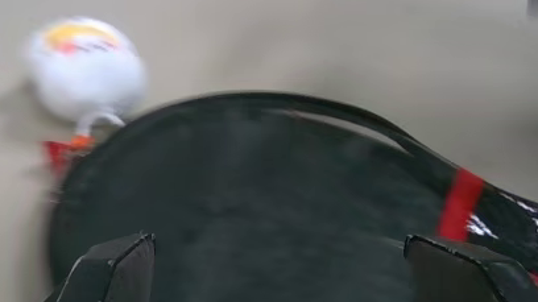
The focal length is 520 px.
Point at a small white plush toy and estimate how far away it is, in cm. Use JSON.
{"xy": [86, 66], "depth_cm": 28.2}
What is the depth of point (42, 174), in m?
0.261
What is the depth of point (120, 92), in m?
0.290
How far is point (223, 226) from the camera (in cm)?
22.4
